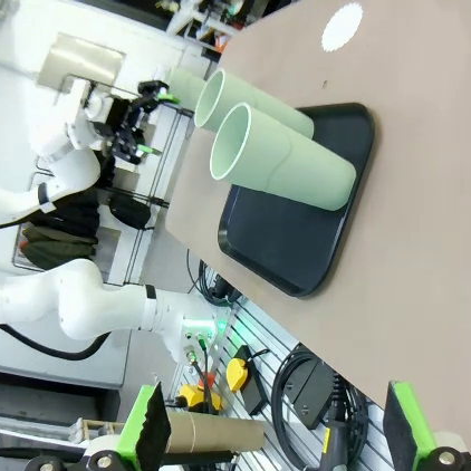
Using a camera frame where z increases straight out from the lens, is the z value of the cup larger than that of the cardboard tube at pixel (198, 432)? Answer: no
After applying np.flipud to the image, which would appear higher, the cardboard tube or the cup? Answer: the cardboard tube
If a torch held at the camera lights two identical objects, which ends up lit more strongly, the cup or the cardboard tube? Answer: the cup
